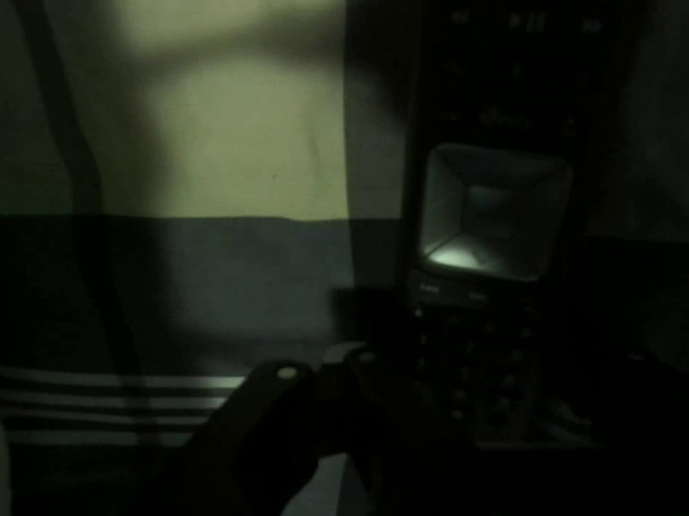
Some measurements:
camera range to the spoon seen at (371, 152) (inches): spoon not visible
